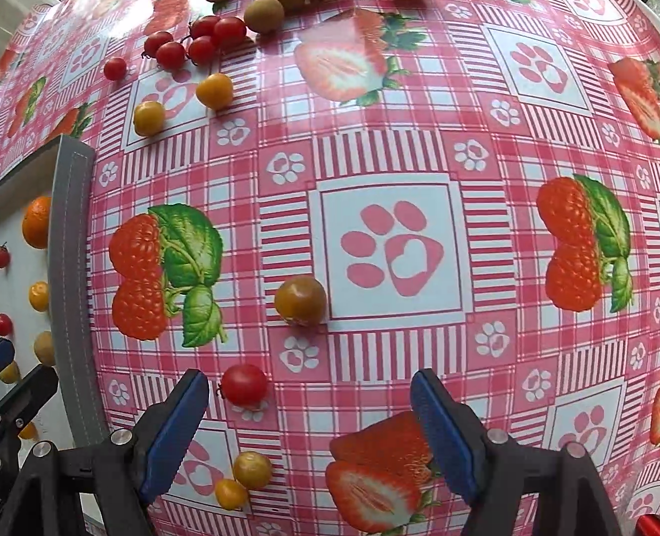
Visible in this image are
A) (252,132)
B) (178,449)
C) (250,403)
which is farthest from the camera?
(252,132)

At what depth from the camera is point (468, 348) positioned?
13.6 cm

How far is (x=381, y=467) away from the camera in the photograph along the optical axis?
13.5cm

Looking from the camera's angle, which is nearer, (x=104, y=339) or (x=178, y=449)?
(x=178, y=449)

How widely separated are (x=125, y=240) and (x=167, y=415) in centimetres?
13.3

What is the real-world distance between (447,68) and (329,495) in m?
0.26

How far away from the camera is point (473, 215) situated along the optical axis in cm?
14.0

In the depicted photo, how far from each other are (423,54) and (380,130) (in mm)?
67

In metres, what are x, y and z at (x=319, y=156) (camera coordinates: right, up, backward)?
(-0.005, 0.057, -0.150)

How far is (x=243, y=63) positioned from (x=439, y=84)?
11.9 centimetres

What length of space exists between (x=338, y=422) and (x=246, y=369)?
54 millimetres

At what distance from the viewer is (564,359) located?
129 mm

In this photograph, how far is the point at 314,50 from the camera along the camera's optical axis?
6.07 inches

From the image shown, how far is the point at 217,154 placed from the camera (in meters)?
0.16

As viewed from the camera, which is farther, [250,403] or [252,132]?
[252,132]

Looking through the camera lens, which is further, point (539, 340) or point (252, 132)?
point (252, 132)

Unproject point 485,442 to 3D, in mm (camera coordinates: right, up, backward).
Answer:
(44, -46, -66)

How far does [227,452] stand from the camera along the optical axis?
0.14 m

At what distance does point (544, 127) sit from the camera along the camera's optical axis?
0.452 feet

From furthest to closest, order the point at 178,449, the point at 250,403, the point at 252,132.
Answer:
the point at 252,132 > the point at 250,403 > the point at 178,449

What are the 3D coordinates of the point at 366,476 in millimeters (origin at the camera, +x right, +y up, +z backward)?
(21, -110, -136)

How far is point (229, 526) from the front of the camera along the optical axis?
14.1 centimetres

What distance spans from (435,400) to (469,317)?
0.205ft
